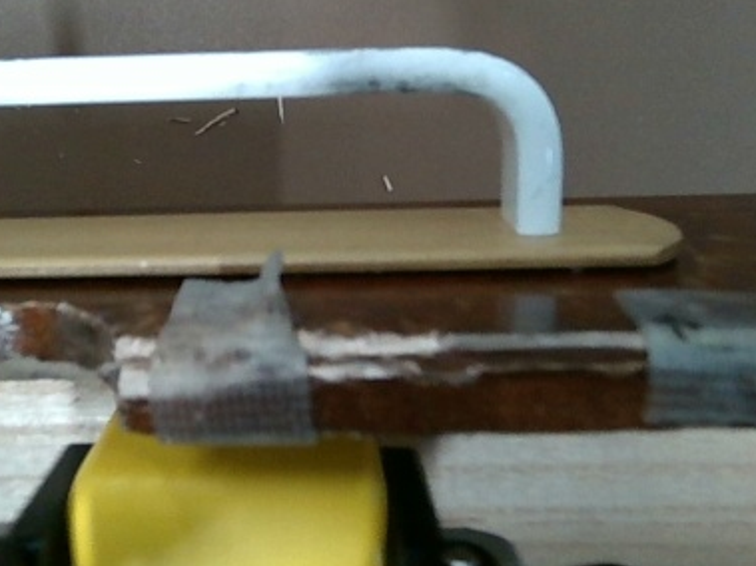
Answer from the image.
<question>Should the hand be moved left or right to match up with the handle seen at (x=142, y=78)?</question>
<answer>Left.</answer>
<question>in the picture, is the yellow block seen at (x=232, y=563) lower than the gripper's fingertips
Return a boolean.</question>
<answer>True.</answer>
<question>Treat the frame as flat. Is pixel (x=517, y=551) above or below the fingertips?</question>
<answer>Below.</answer>
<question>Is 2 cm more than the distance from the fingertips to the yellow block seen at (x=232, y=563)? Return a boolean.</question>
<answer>False</answer>
